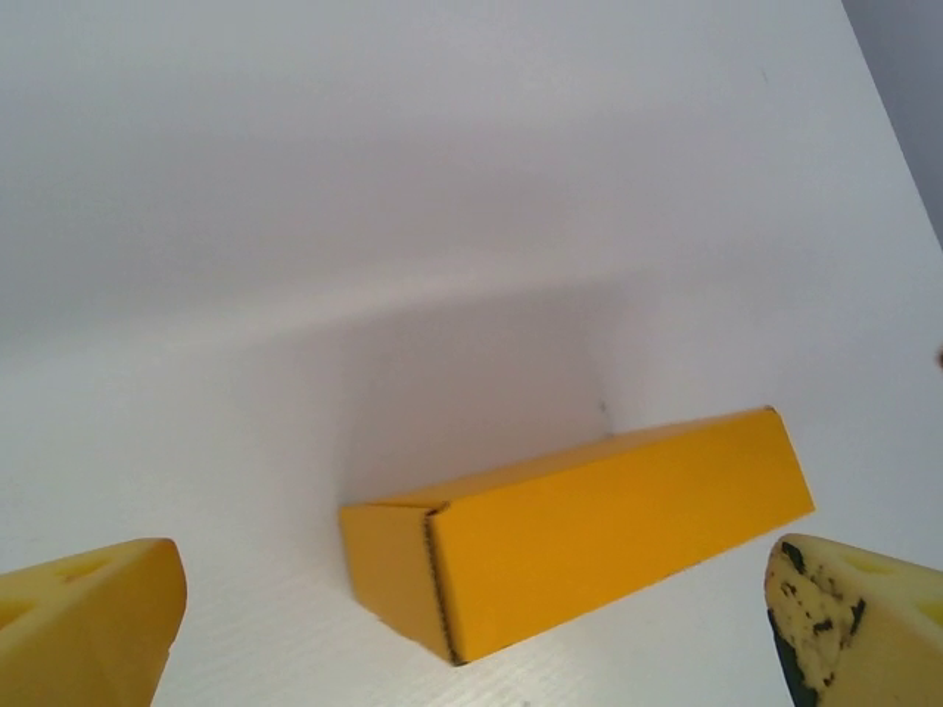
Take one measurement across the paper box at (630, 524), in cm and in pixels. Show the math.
Real size ≈ 18.1 cm
Edge pixels: (357, 597), (801, 480)
Size in pixels = sqrt((801 - 357)^2 + (597 - 480)^2) = 459 px
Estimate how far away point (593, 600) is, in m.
0.177
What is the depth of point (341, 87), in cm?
28.8
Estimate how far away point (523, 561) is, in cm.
17.1
